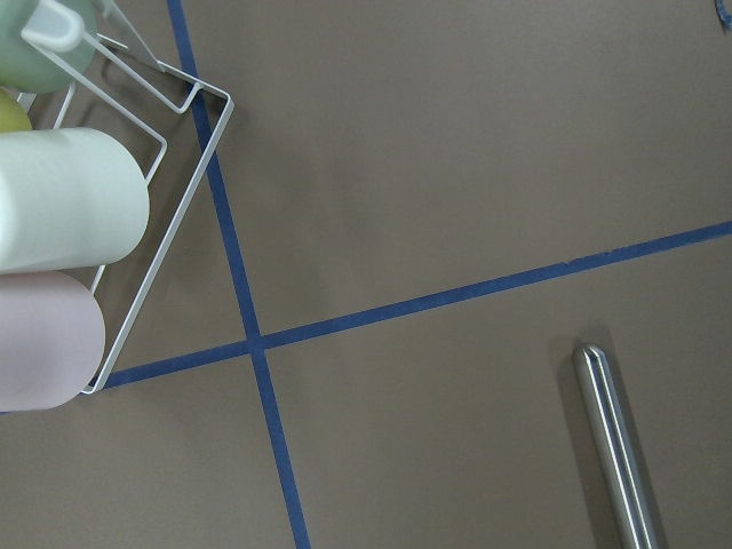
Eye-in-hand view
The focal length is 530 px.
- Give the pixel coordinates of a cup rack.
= 167,243
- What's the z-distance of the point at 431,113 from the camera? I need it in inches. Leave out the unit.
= 15.2
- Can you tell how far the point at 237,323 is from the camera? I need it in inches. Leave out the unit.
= 14.7
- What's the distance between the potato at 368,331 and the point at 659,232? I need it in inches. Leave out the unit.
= No potato in this image.
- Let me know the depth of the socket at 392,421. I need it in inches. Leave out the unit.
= Can't see any socket.
